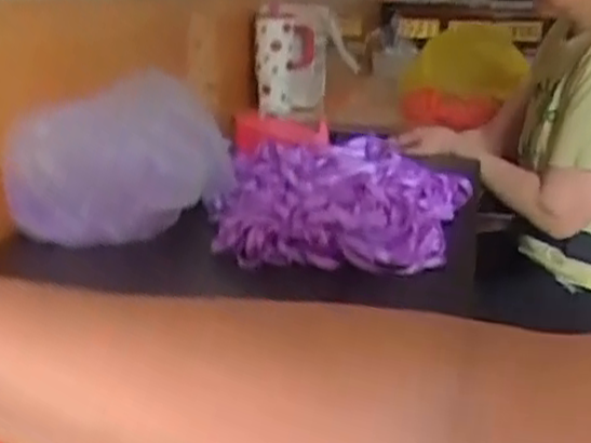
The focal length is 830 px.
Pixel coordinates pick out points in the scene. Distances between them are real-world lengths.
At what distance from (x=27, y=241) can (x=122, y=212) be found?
0.363ft

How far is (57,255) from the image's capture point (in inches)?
34.67

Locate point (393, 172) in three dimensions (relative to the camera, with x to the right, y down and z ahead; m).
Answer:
(0.116, -0.058, 0.971)

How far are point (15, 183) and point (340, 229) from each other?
33.0 centimetres

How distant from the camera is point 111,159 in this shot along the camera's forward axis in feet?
2.78

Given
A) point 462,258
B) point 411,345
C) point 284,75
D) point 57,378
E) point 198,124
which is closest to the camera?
point 57,378

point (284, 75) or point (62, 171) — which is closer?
point (62, 171)

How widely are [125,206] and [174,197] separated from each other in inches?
2.20

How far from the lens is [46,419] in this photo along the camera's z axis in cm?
28.7

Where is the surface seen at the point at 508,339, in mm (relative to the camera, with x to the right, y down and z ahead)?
(86, 48, 333)

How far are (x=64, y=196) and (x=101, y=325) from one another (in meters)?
0.56

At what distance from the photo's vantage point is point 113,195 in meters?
0.86

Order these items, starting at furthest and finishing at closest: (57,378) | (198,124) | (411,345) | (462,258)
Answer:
(462,258) → (198,124) → (411,345) → (57,378)

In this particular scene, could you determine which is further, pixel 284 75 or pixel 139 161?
pixel 284 75

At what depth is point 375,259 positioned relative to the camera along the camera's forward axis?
81.3cm

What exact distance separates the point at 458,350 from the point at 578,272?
1.06 metres

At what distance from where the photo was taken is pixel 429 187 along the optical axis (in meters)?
0.95

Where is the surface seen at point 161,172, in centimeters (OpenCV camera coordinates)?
(-14.3, -5.2, 88.1)

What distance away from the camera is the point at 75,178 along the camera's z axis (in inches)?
32.25

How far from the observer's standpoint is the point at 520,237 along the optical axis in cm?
137.4

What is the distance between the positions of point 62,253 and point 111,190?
0.09 metres

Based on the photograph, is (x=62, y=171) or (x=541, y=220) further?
(x=541, y=220)

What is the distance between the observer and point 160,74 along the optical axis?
0.94m
